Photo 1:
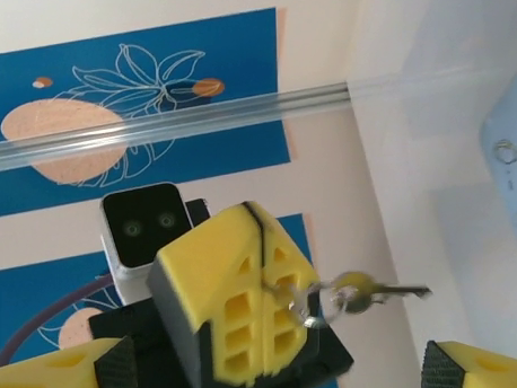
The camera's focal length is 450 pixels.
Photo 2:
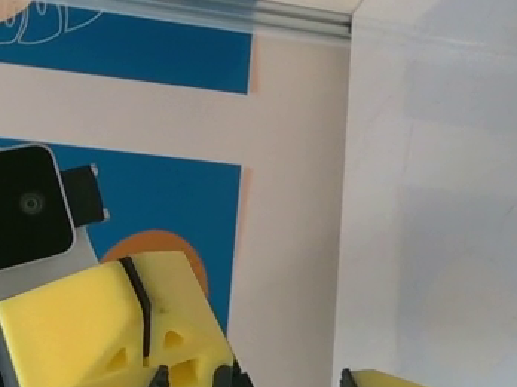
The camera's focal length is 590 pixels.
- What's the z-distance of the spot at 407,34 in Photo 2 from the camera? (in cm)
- It's 62.7cm away.
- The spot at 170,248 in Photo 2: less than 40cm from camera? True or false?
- false
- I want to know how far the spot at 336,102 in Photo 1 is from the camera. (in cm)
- 91.3cm, roughly.
